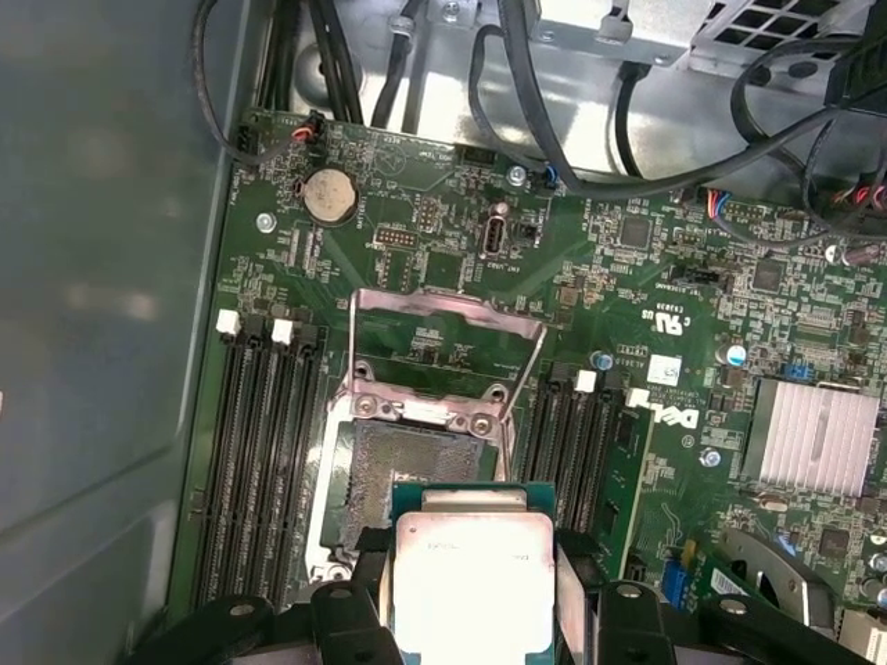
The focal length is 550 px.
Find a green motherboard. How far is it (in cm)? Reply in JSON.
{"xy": [632, 284], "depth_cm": 22.5}
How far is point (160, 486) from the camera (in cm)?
20.5
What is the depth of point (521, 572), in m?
0.141
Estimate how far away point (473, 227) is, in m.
0.221
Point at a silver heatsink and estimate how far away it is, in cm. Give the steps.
Pixel: (811, 432)
Endpoints: (751, 427), (870, 449)
Apparent span = sqrt((870 - 751)^2 + (449 - 427)^2) = 121 px
Actual span ≈ 5.0 cm
Distance = focal length * actual span / apparent span = 550 * 5.0 / 121 = 22.7 cm
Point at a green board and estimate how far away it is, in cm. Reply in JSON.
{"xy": [584, 266], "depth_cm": 22.4}
